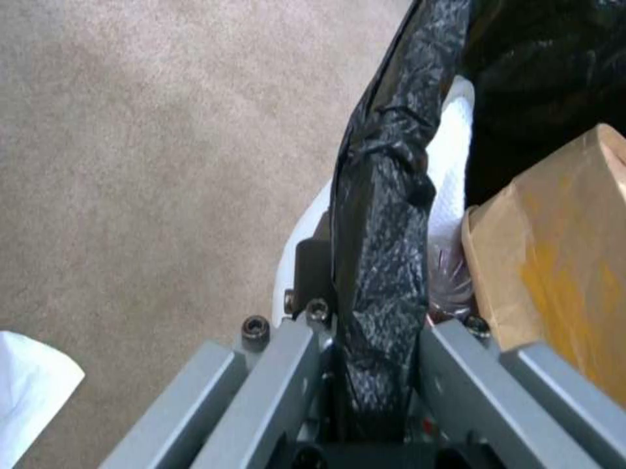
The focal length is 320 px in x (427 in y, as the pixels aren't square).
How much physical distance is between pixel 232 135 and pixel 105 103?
215 mm

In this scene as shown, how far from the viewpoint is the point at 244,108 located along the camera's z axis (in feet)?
2.218

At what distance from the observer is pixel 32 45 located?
51.3 centimetres

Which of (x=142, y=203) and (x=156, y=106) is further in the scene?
(x=156, y=106)

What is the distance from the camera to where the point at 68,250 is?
0.440 meters

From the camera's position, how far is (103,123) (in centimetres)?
52.0

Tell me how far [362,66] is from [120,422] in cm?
88.4

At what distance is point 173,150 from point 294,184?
0.791 ft

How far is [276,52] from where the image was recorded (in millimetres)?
794

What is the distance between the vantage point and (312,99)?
31.48 inches

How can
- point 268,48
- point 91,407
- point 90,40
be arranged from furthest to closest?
point 268,48 → point 90,40 → point 91,407

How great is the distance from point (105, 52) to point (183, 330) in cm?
40.4

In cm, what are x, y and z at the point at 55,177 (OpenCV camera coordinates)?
(-37.4, -6.1, 46.1)

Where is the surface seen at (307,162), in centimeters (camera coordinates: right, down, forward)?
(-1.2, -12.0, 72.3)

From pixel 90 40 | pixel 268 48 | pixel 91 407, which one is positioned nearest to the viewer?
pixel 91 407

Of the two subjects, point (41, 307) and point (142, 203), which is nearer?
point (41, 307)

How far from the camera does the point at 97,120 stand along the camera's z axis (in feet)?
1.696

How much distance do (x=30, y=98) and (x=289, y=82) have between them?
492 millimetres

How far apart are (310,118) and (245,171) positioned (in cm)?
23.1

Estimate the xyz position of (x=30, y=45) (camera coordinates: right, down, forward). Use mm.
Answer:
(-455, -227, 511)

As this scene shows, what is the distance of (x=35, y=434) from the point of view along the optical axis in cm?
36.5

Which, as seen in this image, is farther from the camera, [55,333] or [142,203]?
[142,203]

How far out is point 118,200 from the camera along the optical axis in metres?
0.493
